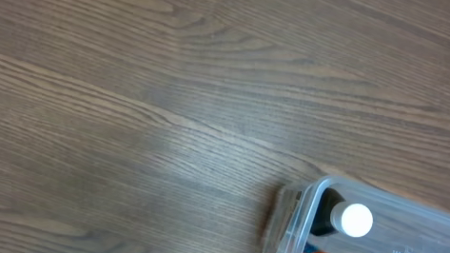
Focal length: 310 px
How wide is the white cap seen at (x=351, y=217), so I know how far to open the claw? Roughly is fine. Use a full sentence.
The width across the white cap seen at (x=351, y=217) works out to 36 mm.
Which one is more distant from the lens: the container seen at (x=423, y=245) or the white cap seen at (x=351, y=217)? Use a full sentence.
Of the container seen at (x=423, y=245) and the white cap seen at (x=351, y=217), the one farther from the camera is the container.
Checking: how far is the white cap seen at (x=351, y=217) from the container seen at (x=423, y=245)? Roughly is fine. Use a full sentence.
The estimated distance from the container seen at (x=423, y=245) to the white cap seen at (x=351, y=217) is 220 mm.
